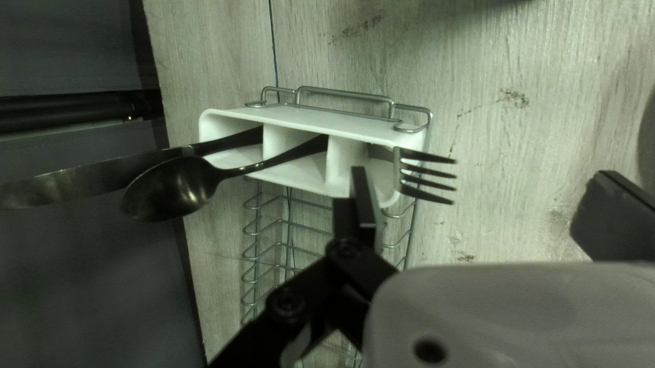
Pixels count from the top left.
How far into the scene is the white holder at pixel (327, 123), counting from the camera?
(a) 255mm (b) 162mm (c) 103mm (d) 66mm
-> a
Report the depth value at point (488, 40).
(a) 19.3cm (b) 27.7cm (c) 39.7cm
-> b
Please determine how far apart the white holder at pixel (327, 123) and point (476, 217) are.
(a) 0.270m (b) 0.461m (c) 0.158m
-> c
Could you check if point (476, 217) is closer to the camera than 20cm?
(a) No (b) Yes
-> a
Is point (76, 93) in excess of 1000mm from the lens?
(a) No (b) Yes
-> a
